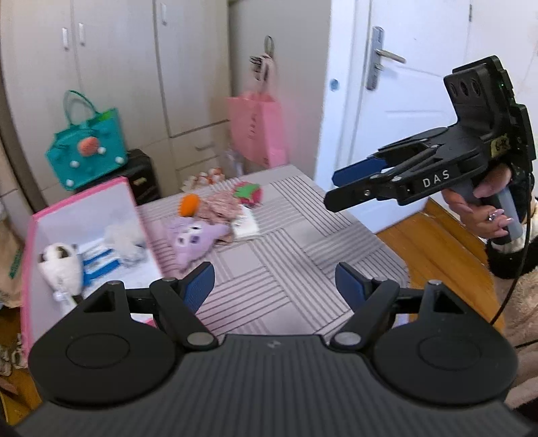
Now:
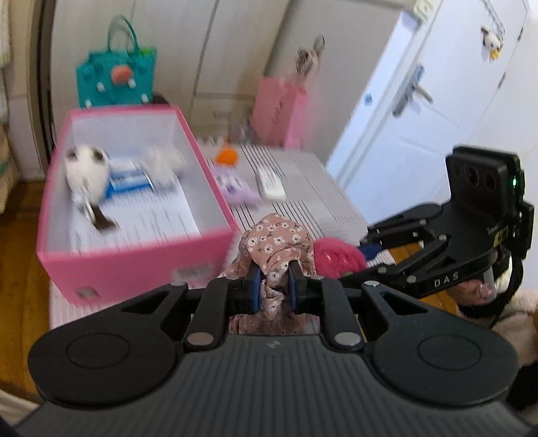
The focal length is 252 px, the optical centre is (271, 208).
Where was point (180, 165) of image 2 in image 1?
[139, 236]
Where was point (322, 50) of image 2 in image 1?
[274, 50]
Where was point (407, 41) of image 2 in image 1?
[352, 9]
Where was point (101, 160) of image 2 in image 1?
[67, 254]
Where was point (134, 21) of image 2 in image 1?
[85, 89]
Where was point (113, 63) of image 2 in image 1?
[77, 138]
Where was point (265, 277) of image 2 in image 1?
hidden
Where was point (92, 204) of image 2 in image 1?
[75, 295]
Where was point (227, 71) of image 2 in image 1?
[193, 103]
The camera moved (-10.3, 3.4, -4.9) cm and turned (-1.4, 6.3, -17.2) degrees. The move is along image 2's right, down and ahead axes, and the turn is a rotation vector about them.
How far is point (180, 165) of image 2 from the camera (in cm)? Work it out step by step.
In image 1: (139, 236)
Lens distortion: too large to triangulate
Depth ≈ 38.1 cm
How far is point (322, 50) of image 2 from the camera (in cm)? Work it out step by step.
In image 1: (274, 50)
Lens distortion: too large to triangulate
Depth ≈ 82.9 cm
